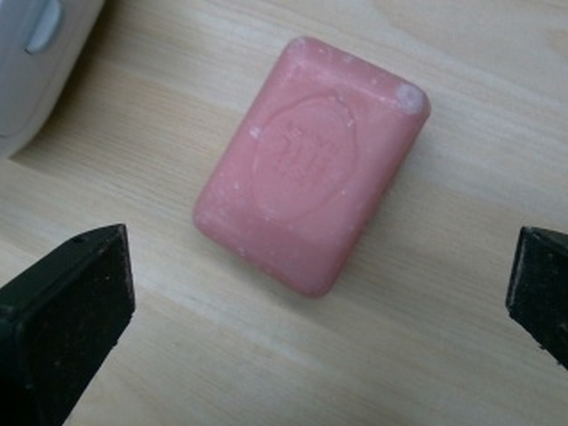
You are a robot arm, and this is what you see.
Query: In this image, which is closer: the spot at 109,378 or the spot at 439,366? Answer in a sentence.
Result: Of the spot at 109,378 and the spot at 439,366, the camera is closer to the spot at 439,366.
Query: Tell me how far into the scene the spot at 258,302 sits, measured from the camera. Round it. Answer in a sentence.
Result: Relative to the camera, the spot at 258,302 sits at a depth of 15 centimetres.
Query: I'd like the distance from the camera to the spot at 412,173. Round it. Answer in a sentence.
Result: In this image, the depth of the spot at 412,173 is roughly 14 centimetres.
